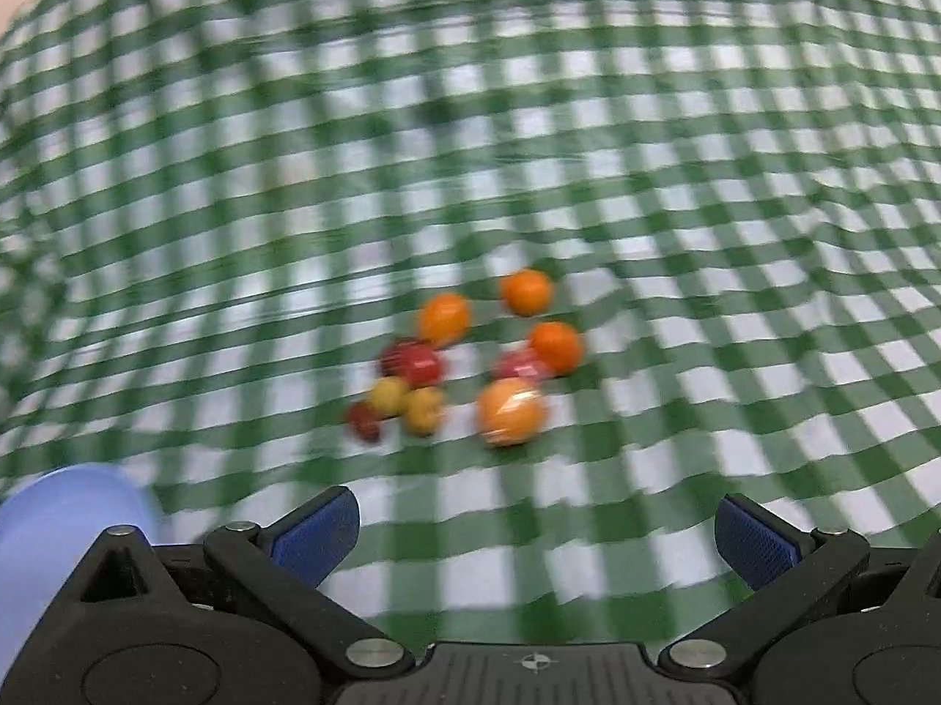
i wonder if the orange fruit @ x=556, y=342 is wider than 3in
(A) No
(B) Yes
(A) No

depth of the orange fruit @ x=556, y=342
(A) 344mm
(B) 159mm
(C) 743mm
(A) 344mm

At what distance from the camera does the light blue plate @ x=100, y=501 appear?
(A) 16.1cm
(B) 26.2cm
(B) 26.2cm

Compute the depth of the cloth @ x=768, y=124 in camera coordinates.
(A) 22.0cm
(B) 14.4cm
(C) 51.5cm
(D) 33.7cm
(C) 51.5cm

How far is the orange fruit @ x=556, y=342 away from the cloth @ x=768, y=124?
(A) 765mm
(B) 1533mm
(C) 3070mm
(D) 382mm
(D) 382mm

